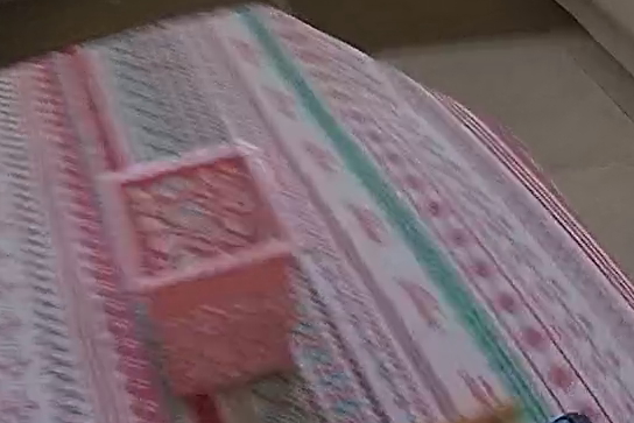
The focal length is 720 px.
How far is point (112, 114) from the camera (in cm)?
53.6
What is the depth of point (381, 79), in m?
0.570
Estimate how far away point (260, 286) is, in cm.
31.1
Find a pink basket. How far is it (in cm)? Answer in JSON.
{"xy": [216, 302], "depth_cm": 31.2}
